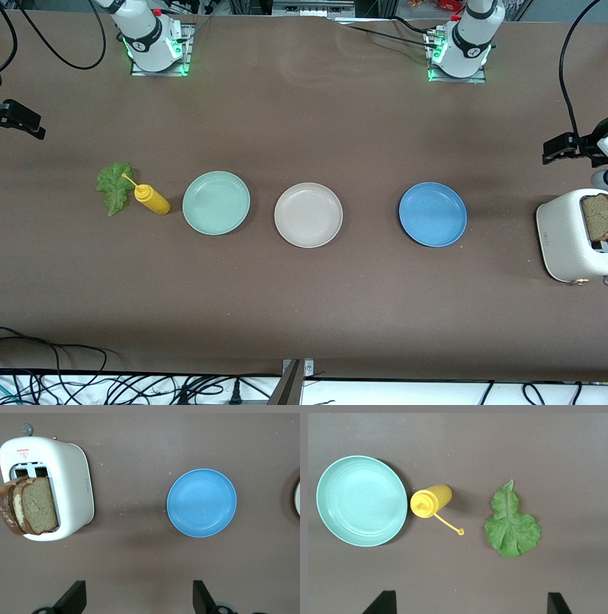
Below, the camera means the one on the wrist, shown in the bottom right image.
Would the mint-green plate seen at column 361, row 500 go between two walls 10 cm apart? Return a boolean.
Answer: false
